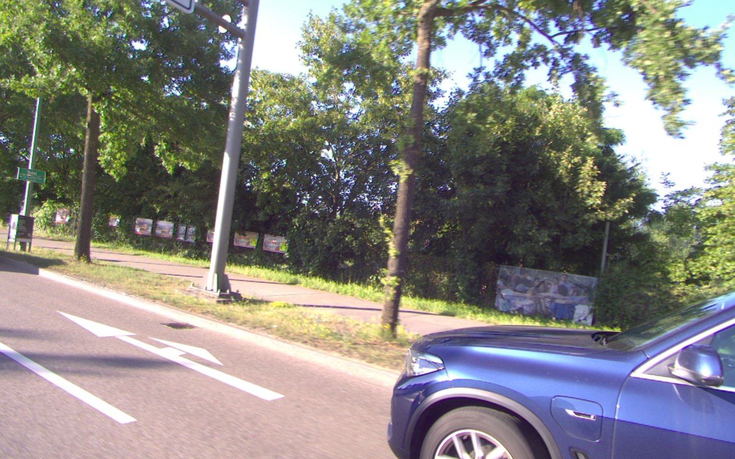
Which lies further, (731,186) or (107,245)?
(107,245)

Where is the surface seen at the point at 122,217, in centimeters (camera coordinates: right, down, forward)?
(-1340, -62, 2544)

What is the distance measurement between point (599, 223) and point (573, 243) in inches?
56.6

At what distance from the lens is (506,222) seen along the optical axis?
627 inches

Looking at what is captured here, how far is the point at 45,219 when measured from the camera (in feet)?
92.4

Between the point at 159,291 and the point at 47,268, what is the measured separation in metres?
4.05

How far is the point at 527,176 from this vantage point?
1592 cm

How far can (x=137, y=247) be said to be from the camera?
24911mm

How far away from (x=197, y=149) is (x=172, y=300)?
687 cm

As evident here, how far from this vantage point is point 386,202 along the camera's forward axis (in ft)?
66.9

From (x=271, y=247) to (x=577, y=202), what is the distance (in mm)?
13244

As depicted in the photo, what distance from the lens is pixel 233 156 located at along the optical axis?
34.6 feet

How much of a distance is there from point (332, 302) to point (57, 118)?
15.2 meters

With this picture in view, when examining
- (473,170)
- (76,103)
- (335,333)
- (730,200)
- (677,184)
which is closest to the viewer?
(335,333)

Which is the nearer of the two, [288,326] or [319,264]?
[288,326]

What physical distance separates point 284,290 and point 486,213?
7.08 m

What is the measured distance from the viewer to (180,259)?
21.9 m

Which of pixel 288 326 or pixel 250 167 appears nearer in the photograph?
pixel 288 326

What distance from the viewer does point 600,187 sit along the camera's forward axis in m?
14.4

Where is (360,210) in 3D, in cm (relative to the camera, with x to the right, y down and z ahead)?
(-28, -70, 1768)

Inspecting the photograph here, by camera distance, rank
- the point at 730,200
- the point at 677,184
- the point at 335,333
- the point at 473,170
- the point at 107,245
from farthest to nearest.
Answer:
the point at 107,245 → the point at 677,184 → the point at 730,200 → the point at 473,170 → the point at 335,333

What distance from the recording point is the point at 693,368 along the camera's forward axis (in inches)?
87.7

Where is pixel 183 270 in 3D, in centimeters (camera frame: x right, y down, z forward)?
(-644, 141, 1606)
